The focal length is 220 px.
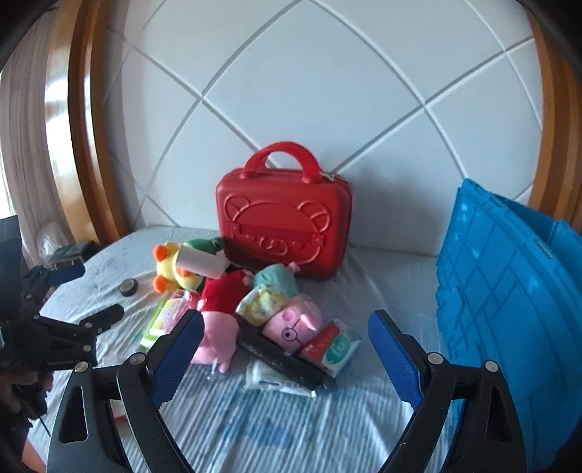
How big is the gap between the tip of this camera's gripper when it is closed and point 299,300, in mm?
265

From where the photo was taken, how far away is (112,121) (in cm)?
56.2

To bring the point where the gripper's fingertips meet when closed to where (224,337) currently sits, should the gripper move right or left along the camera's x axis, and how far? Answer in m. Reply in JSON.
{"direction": "left", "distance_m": 0.099}

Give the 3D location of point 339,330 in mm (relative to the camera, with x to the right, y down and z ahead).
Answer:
(100, 152, 392)

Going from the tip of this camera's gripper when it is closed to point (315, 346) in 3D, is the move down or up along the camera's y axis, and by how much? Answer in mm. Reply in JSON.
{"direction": "down", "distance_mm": 130}

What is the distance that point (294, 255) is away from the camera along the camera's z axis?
48.9 cm

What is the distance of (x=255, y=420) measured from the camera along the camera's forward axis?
269mm

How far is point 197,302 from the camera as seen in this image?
1.330ft

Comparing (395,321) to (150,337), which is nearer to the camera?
(150,337)

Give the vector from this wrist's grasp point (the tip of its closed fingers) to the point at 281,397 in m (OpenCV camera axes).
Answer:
(-0.009, 0.203, 0.174)

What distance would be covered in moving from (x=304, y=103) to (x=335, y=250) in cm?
37.0

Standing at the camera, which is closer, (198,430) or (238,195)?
(198,430)

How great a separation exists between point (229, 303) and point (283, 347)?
0.122m

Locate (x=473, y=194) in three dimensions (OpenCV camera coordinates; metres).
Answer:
(0.301, -0.088, 0.261)

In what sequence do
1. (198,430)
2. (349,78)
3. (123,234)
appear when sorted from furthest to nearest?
(123,234), (349,78), (198,430)

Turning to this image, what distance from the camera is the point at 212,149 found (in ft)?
1.924

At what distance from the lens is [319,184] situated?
16.32 inches

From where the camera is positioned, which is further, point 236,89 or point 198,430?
point 236,89

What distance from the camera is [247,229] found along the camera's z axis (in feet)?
1.597

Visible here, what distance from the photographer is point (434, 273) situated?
0.544 metres

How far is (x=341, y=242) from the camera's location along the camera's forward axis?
0.462 m

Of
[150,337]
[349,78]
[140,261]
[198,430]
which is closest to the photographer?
[198,430]

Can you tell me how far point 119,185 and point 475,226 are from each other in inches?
44.03

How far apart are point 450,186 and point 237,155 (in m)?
0.617

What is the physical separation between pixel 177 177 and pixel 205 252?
0.388 meters

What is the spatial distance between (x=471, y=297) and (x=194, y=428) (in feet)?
1.525

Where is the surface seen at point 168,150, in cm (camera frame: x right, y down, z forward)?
(-38.2, -32.1, 60.8)
